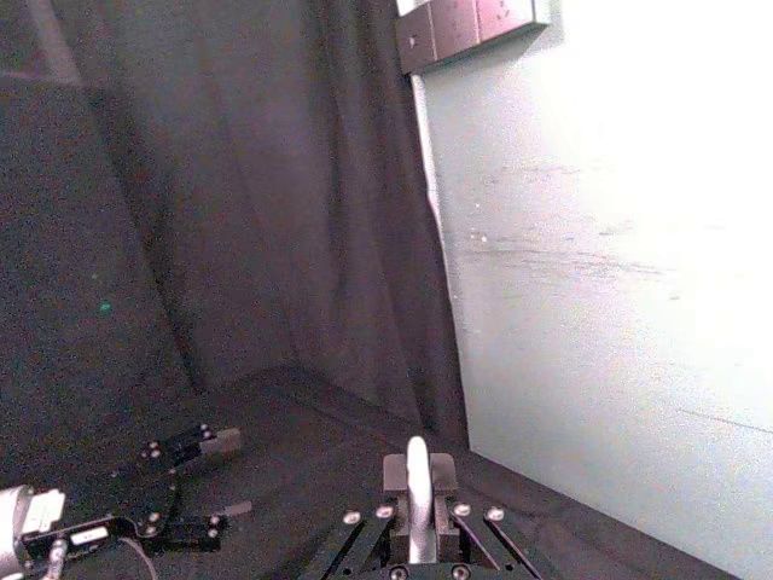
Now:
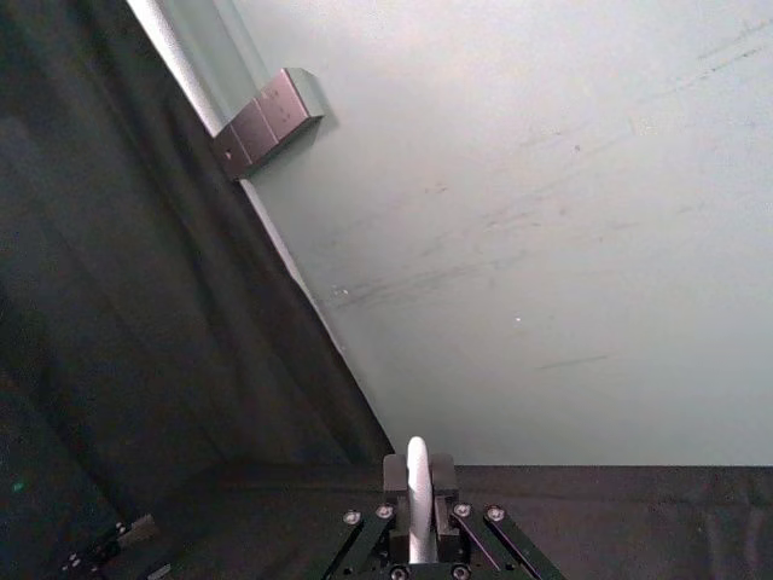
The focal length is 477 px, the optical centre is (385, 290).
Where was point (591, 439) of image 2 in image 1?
[710, 511]
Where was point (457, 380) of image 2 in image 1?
[572, 381]
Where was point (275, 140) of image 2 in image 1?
[477, 40]
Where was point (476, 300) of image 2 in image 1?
[643, 308]
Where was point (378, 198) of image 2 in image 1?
[574, 148]
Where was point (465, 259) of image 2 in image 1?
[654, 257]
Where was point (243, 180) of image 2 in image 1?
[416, 77]
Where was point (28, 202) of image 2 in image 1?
[192, 28]
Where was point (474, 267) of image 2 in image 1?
[660, 271]
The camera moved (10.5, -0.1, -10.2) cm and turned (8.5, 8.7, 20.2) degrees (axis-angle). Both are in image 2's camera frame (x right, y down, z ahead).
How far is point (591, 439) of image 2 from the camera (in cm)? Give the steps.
Match in image 1: (710, 511)
Lens distortion: small
Corrected for the turn = (710, 511) rotated by (-8.5, -8.7, -20.2) degrees = (694, 462)
Disparity in x = 694 - 591 = 103 px
Pixels from centre = 694 - 385 = 309 px
Depth = (focal length * move right - pixels from centre * move ahead) / disparity = (477 * 10.5 - 309 * (-10.2)) / 103 = (5008.5 - (-3151.8)) / 103 = 8160.3 / 103 = 79.2 cm
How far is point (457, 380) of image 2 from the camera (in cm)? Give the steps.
Match in image 1: (572, 381)
Lens distortion: small
Corrected for the turn = (572, 381) rotated by (-8.5, -8.7, -20.2) degrees = (529, 391)
Disparity in x = 529 - 457 = 72 px
Pixels from centre = 529 - 385 = 144 px
Depth = (focal length * move right - pixels from centre * move ahead) / disparity = (477 * 10.5 - 144 * (-10.2)) / 72 = (5008.5 - (-1468.8)) / 72 = 6477.3 / 72 = 90.0 cm
